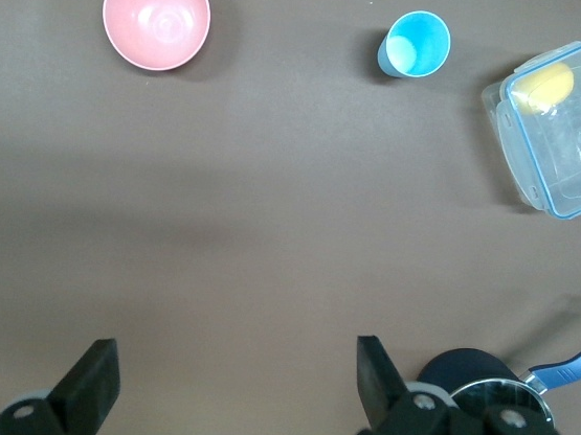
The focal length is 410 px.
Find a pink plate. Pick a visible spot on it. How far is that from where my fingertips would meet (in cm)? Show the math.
Where the fingertips would meet: at (239, 342), depth ≈ 16.4 cm
Pink plate: at (155, 4), depth ≈ 53.7 cm
Forward = object depth − fingertip depth = 53.7 − 16.4 = 37.3 cm
Right of the fingertips ≈ -13.7 cm
Down from the fingertips ≈ -31.4 cm
Straight-line distance = √(forward² + right² + down²) = √(37.3² + (-13.7)² + (-31.4)²) = 50.6 cm
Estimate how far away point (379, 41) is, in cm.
55.9
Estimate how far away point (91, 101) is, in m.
0.574
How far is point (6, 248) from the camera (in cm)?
60.9
